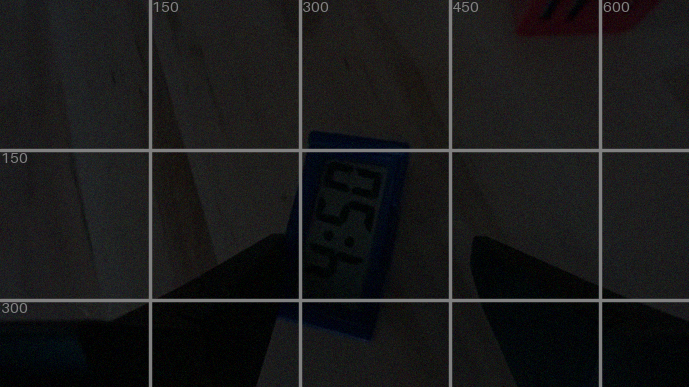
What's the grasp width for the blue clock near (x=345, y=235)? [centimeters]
3.5

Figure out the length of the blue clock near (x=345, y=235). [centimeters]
6.2

